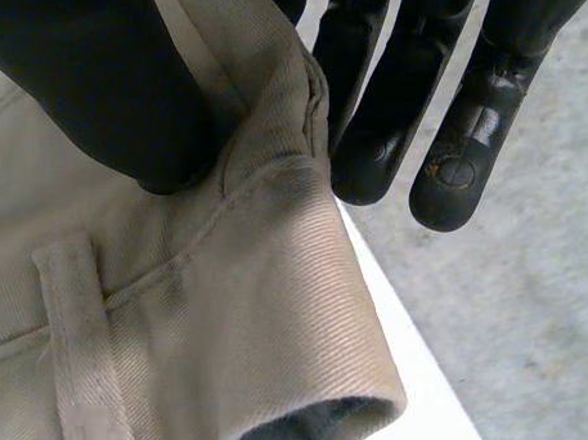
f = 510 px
I want to know how far point (497, 216) is from the camera.
A) 112.4 centimeters B) 19.3 centimeters C) 34.7 centimeters D) 62.4 centimeters
D) 62.4 centimeters
Of the two, point (483, 296) and point (399, 62), which is closest to the camera?
A) point (399, 62) B) point (483, 296)
A) point (399, 62)
What's the camera's distance to point (534, 152)?
A) 85.9 centimeters B) 59.7 centimeters
B) 59.7 centimeters
What's the camera depth reading for point (466, 360)?
A) 66.2 centimeters B) 94.6 centimeters C) 46.3 centimeters D) 32.4 centimeters
A) 66.2 centimeters
Determine the distance from point (497, 216) to point (534, 152).
A) 4.4 centimeters B) 1.1 centimeters C) 8.7 centimeters D) 2.2 centimeters
C) 8.7 centimeters
Depth reading at point (456, 263)?
A) 65.4 centimeters B) 115.2 centimeters
A) 65.4 centimeters
For this image, determine the depth of point (507, 432).
A) 205.7 centimeters B) 36.3 centimeters C) 115.4 centimeters D) 64.7 centimeters
D) 64.7 centimeters
